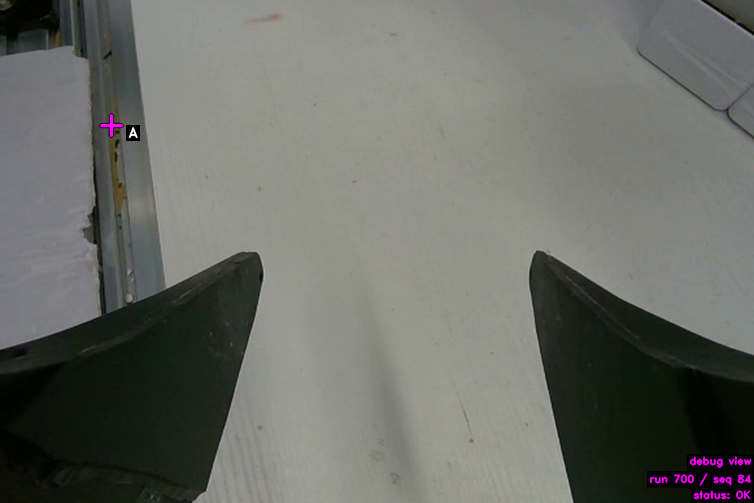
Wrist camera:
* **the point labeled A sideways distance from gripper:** Left 22.1 cm
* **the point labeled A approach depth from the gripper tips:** 20.1 cm
